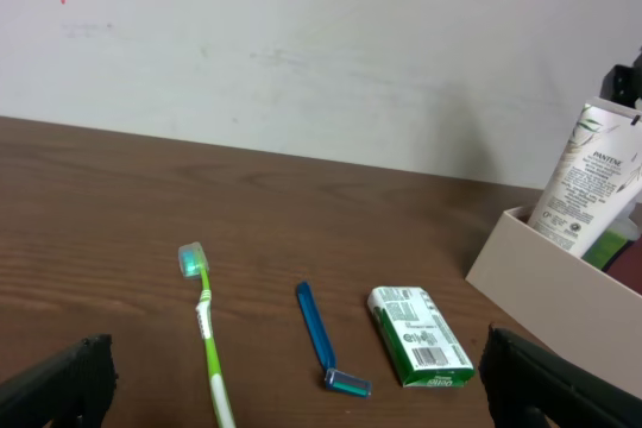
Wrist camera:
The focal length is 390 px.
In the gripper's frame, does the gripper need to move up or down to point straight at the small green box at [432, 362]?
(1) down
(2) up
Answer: (1)
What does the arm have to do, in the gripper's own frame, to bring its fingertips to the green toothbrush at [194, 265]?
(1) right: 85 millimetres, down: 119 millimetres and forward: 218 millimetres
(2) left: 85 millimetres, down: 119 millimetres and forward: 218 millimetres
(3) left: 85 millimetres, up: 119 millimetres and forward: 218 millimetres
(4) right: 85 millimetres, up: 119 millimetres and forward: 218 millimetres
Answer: (2)
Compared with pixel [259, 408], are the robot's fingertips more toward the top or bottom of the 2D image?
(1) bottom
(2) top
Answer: (2)
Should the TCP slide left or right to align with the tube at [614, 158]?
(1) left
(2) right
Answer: (2)
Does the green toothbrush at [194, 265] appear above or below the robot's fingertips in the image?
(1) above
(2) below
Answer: (1)
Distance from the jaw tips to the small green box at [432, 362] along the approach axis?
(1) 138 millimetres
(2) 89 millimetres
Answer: (1)
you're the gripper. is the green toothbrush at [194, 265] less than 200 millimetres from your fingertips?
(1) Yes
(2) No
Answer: (2)
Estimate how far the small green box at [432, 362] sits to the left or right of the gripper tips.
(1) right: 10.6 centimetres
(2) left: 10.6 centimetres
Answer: (1)
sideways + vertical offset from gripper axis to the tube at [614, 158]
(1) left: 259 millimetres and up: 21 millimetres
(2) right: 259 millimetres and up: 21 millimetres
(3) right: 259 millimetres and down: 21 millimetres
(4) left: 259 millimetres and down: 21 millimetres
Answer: (3)
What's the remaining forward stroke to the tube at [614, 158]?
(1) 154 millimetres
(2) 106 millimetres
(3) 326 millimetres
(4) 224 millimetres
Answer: (4)
